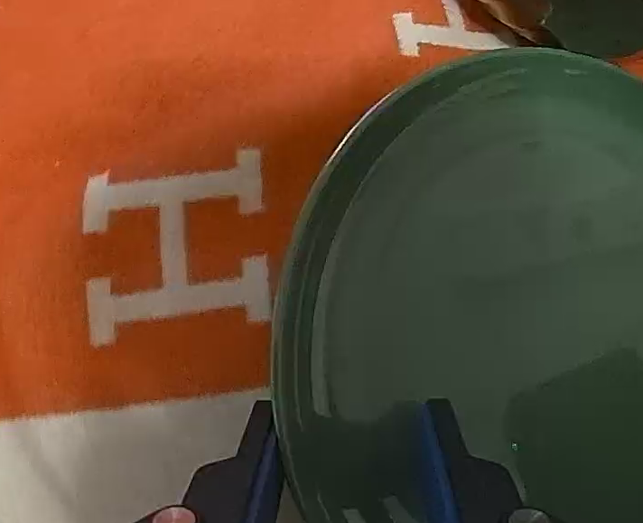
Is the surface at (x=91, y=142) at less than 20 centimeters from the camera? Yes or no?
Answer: Yes.
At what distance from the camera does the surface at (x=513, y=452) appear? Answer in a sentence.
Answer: The distance from the camera to the surface at (x=513, y=452) is 12.6 centimeters.
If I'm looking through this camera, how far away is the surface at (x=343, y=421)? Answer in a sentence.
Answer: In camera coordinates, the surface at (x=343, y=421) has a depth of 11.6 centimeters.
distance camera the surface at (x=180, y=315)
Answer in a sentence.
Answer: From the viewpoint of this photo, the surface at (x=180, y=315) is 12.9 centimeters away.
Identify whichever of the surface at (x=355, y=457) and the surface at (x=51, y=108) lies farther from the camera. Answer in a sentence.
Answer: Between the surface at (x=51, y=108) and the surface at (x=355, y=457), the one that lies farther from the camera is the surface at (x=51, y=108).
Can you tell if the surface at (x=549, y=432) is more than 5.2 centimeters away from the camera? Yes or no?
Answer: Yes.
